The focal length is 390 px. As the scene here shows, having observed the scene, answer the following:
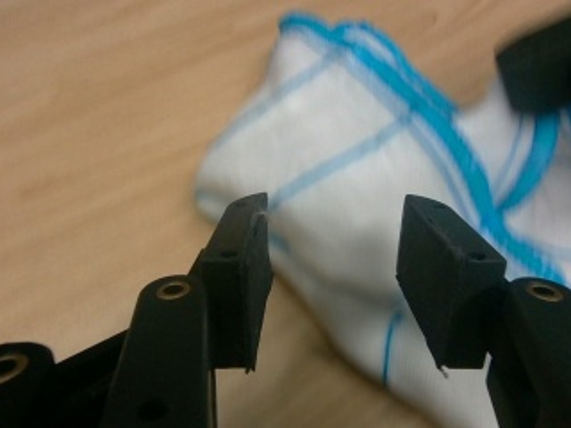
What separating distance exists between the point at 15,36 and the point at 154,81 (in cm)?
10.4

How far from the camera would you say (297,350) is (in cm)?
13.5

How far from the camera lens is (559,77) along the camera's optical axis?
0.12 m

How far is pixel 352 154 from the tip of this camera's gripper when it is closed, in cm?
2.6

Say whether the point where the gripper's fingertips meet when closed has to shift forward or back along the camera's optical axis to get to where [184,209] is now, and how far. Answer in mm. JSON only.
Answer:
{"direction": "forward", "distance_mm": 56}

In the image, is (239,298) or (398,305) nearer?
(239,298)

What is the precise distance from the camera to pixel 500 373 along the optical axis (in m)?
0.07

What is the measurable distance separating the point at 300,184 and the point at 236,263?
4.5 cm

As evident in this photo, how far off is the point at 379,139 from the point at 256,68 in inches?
5.06

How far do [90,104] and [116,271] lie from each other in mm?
103

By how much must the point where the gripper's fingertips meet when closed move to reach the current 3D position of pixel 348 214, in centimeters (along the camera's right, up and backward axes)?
(0.3, 0.7, 0.9)

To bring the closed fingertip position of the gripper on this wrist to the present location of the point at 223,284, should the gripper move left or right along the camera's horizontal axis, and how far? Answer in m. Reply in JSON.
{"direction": "left", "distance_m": 0.025}

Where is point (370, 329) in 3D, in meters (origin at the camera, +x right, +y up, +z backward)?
(0.023, -0.031, -0.104)

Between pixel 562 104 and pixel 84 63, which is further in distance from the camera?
pixel 84 63

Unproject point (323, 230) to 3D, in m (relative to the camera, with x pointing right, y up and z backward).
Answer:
(0.010, -0.005, -0.104)

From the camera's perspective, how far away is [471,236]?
7.4 cm

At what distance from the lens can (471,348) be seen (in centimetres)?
7.1

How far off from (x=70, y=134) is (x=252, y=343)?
0.551 feet

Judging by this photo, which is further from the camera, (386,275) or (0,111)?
(0,111)

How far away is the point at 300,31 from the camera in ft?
0.52

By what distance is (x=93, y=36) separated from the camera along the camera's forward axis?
241mm

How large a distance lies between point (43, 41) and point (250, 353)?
0.826ft

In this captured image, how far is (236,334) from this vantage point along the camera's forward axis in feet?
0.24

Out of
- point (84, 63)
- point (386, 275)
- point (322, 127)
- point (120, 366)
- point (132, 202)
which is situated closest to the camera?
point (120, 366)

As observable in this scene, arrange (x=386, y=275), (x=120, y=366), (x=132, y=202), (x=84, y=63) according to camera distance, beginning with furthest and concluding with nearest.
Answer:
(x=84, y=63)
(x=132, y=202)
(x=386, y=275)
(x=120, y=366)

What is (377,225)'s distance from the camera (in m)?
0.10

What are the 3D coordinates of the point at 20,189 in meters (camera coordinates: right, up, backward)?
(-0.118, 0.011, -0.177)
